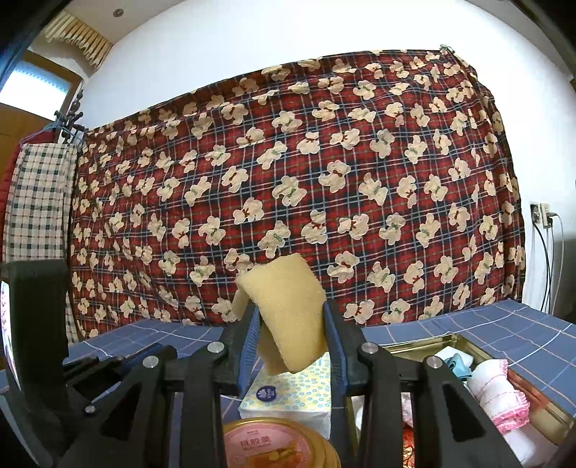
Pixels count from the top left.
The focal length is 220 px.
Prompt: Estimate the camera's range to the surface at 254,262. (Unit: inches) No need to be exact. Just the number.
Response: 20

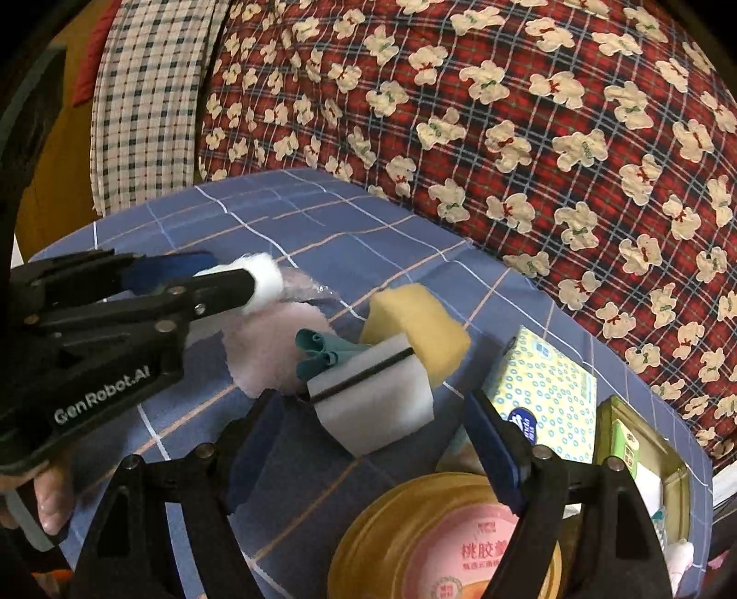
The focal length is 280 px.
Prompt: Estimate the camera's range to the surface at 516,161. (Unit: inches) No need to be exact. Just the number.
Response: 12

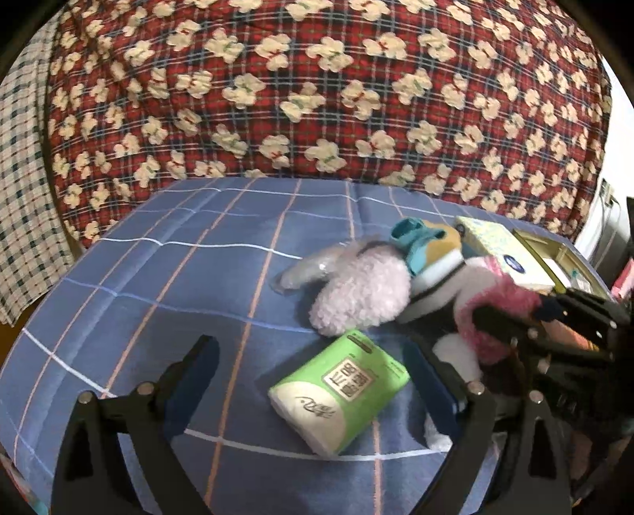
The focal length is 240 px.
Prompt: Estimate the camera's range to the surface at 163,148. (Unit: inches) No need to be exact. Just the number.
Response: 17

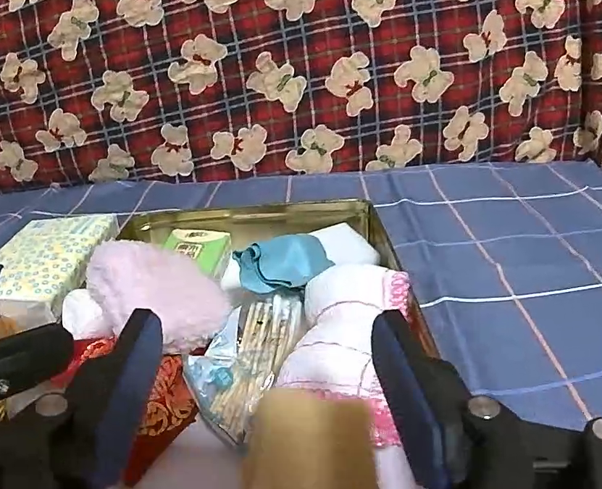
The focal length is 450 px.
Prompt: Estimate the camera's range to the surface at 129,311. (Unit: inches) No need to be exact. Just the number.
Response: 8

